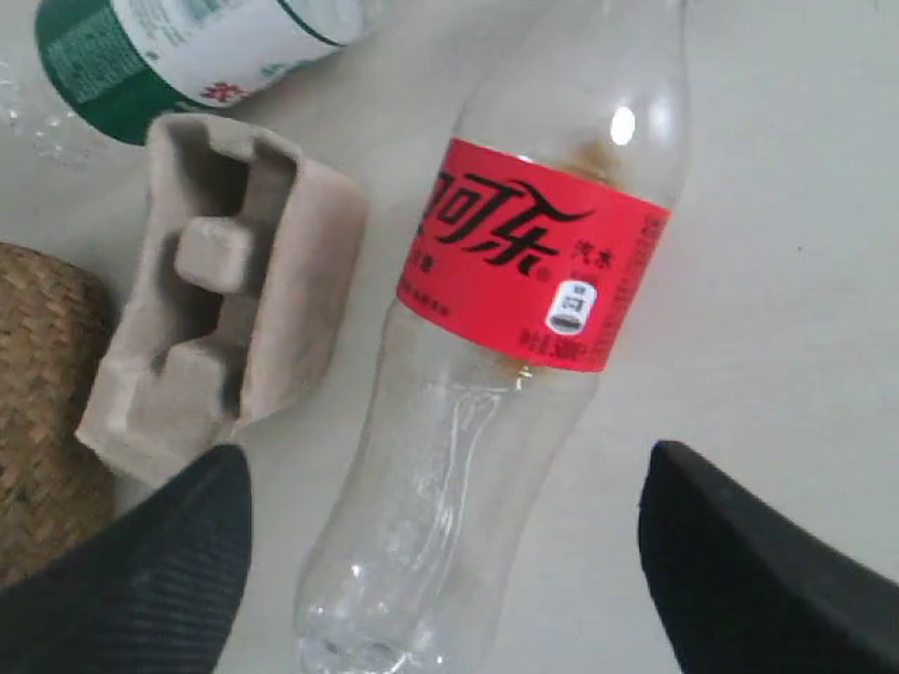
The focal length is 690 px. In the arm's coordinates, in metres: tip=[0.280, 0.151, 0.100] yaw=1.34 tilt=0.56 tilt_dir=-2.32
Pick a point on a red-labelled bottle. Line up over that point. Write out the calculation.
Red-labelled bottle: pixel (490, 350)
Going straight down, the gripper lands at: (606, 386)
Offset right in the image ≈ -0.014 m
Offset up in the image ≈ 0.017 m
Image right, in the arm's axes = (cos(yaw), sin(yaw)) = (cos(1.34), sin(1.34)) = (0.229, 0.973)
Image up, in the arm's axes = (-sin(yaw), cos(yaw)) = (-0.973, 0.229)
Move = offset right * image right + offset up * image up = -0.014 * (0.229, 0.973) + 0.017 * (-0.973, 0.229) = (-0.020, -0.010) m
Target = tip + move = (0.280, 0.151) + (-0.020, -0.010) = (0.260, 0.141) m
Distance to move = sqrt((-0.020)^2 + (-0.010)^2) = 0.022 m
Lined up before moving (within 0.02 m)? 0.022 >= 0.02, so no
